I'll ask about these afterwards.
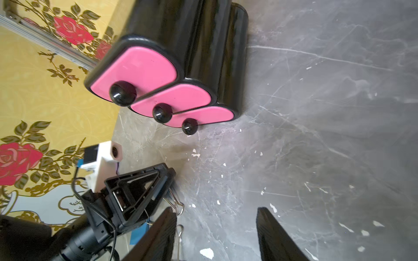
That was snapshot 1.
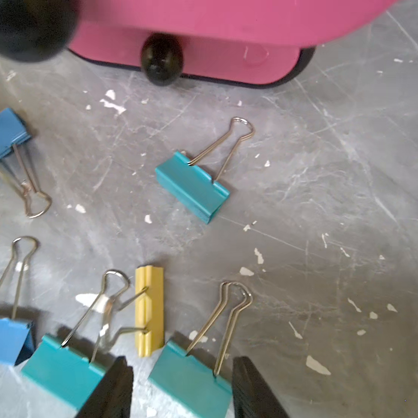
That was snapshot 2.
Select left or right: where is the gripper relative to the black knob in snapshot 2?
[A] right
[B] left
[A]
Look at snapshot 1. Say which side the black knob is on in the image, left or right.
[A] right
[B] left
[B]
